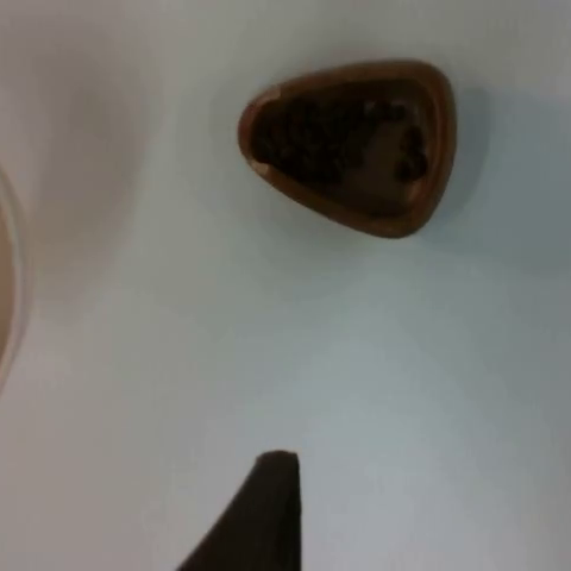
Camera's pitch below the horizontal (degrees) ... 81 degrees
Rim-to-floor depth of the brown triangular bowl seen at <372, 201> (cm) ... 1.7 cm
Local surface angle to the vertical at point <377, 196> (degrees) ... 71 degrees
